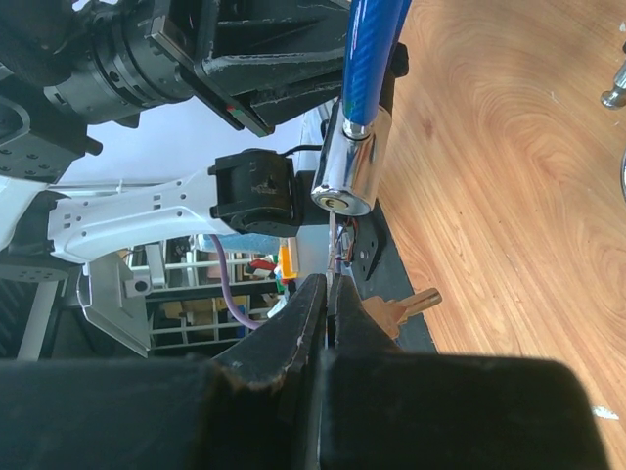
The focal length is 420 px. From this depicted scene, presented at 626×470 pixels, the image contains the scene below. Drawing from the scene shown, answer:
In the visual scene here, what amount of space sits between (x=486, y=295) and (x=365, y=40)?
192mm

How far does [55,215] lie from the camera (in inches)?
18.18

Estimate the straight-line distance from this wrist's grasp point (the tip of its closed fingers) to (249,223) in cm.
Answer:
28.7

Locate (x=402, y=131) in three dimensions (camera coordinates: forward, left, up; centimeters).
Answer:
(35.9, -7.8, 8.9)

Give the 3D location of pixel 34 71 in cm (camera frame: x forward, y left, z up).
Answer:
(22.6, 14.4, 8.5)

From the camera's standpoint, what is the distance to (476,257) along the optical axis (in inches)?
10.15

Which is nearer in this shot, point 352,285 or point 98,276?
point 352,285

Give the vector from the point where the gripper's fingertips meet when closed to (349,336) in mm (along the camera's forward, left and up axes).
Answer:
(-62, -3, -4)

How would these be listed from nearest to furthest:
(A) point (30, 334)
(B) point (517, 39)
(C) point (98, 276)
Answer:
(B) point (517, 39) → (C) point (98, 276) → (A) point (30, 334)

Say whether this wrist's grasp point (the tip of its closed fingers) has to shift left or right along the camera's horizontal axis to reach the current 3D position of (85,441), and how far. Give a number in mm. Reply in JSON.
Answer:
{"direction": "left", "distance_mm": 21}

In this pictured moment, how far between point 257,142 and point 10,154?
0.517 metres

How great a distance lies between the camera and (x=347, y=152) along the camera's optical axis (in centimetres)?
15.0

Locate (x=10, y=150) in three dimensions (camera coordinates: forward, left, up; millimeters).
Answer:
(279, 193, 54)

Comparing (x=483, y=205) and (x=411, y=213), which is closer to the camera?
(x=483, y=205)

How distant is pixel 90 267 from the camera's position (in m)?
0.756

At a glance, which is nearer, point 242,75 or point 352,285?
point 352,285

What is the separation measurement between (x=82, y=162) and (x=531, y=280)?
72.5cm

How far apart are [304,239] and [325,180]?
653mm

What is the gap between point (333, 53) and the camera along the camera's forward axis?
17.4 centimetres

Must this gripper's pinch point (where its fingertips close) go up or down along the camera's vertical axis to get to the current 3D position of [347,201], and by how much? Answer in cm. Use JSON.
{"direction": "up", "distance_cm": 3.0}

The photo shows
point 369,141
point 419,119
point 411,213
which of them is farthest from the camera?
point 411,213

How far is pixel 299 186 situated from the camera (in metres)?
0.458

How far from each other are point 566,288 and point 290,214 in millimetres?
291

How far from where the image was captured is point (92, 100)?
0.248 m

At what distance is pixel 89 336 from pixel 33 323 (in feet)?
1.431

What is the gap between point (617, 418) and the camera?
0.164 m

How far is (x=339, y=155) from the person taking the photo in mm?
151
